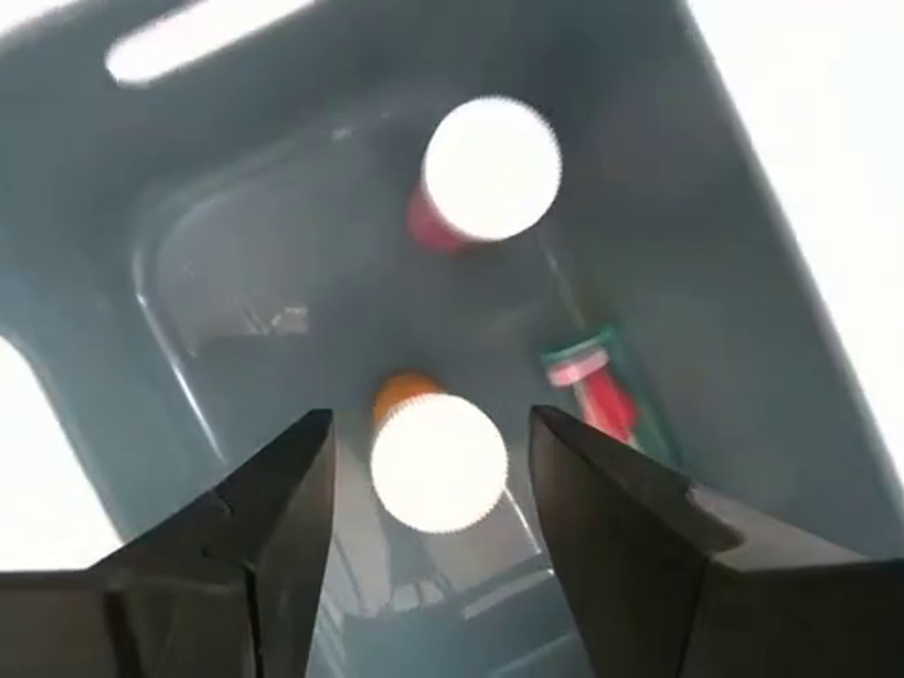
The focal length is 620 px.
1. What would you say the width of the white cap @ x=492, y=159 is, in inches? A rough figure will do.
approximately 1in
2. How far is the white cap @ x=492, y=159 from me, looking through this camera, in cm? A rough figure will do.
approximately 12cm
